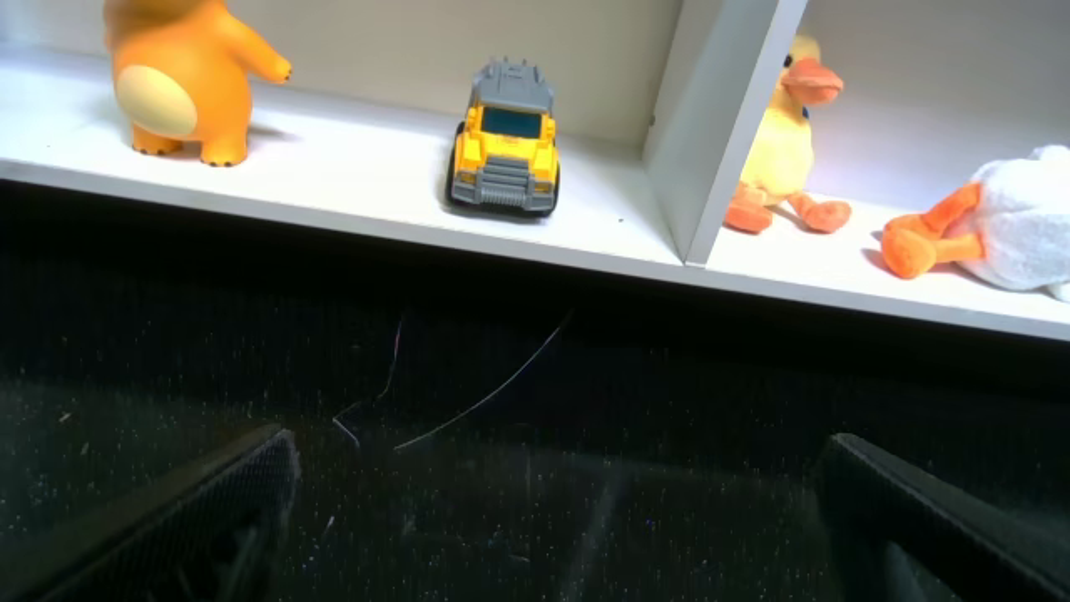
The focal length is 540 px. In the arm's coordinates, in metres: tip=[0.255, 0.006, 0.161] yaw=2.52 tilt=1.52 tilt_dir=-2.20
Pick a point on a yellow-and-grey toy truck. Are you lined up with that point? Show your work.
Yellow-and-grey toy truck: at (507, 137)
Going straight down, the gripper lands: below the picture
Offset right in the picture: about -0.019 m
Offset up in the picture: about 0.247 m
Picture right, in the arm's axes = (cos(yaw), sin(yaw)) = (cos(2.52), sin(2.52)) = (-0.813, 0.582)
Picture up, in the arm's axes = (-sin(yaw), cos(yaw)) = (-0.582, -0.813)
Move = offset right * picture right + offset up * picture up = -0.019 * (-0.813, 0.582) + 0.247 * (-0.582, -0.813) = (-0.128, -0.212) m
Target = tip + move = (0.255, 0.006) + (-0.128, -0.212) = (0.127, -0.206) m
Distance to move = sqrt((-0.128)^2 + (-0.212)^2) = 0.248 m
Lined up (within 0.02 m)? 0.248 >= 0.02, so no
